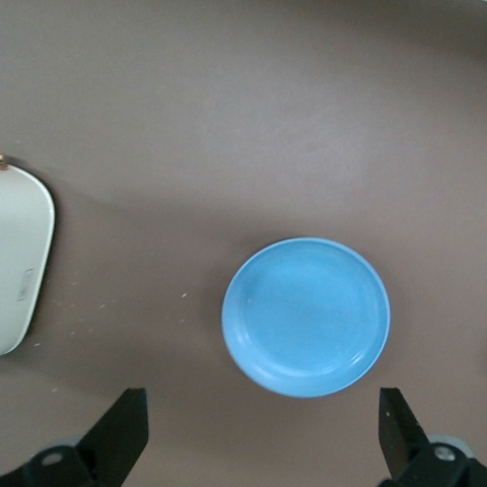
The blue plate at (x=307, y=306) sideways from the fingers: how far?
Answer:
0.032 m to the right or so.
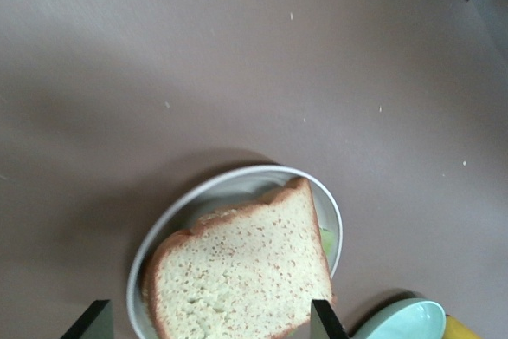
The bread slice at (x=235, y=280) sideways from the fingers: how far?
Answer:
0.012 m to the right or so.
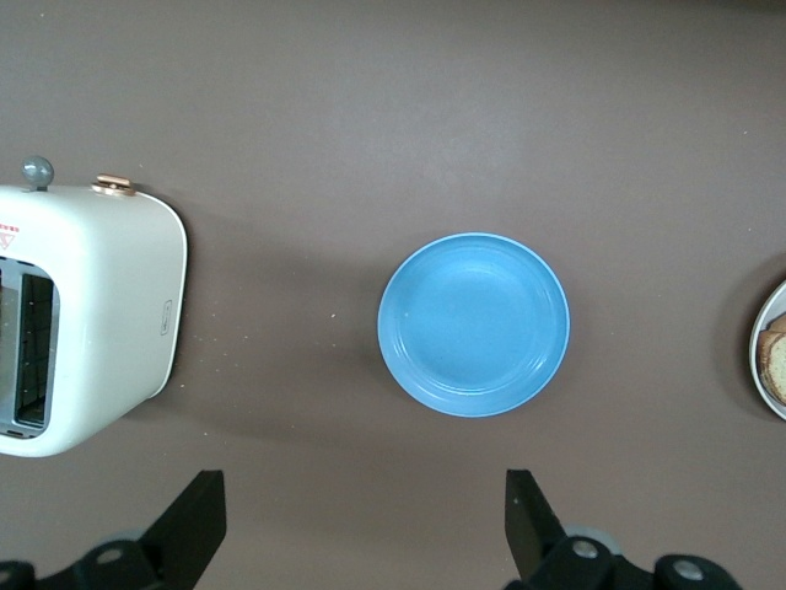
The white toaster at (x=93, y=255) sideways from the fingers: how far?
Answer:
0.227 m to the left or so.
